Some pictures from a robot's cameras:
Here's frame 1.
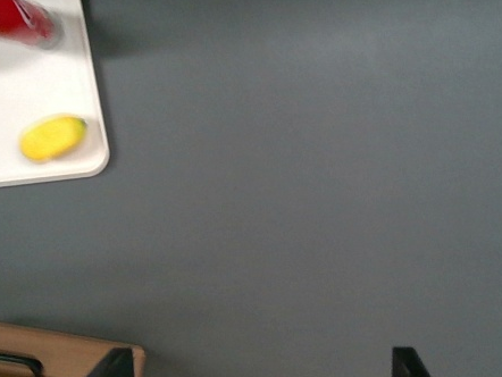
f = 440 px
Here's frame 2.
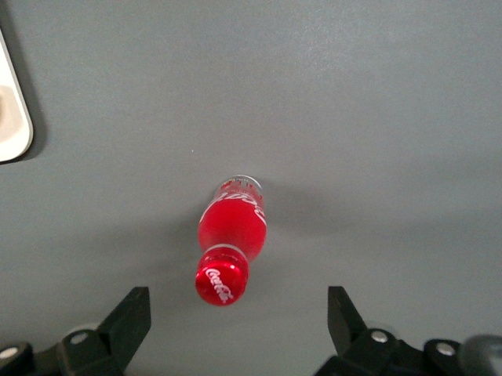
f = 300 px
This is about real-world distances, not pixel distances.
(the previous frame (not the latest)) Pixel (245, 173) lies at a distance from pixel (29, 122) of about 293 millimetres.
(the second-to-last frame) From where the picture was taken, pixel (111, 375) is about 127 millimetres away.
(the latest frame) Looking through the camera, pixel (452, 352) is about 84 millimetres away.
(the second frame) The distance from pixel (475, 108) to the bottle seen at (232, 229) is 302 millimetres.
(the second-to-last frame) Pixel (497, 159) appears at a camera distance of 629 millimetres.
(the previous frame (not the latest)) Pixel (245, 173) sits 625 millimetres from the camera.
